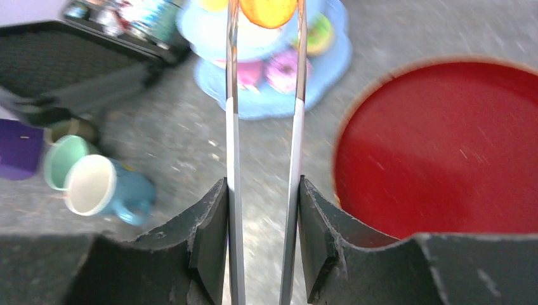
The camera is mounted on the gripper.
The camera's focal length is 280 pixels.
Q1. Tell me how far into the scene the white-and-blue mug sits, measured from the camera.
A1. Around 36 centimeters.

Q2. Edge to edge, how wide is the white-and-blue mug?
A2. Around 7 centimeters.

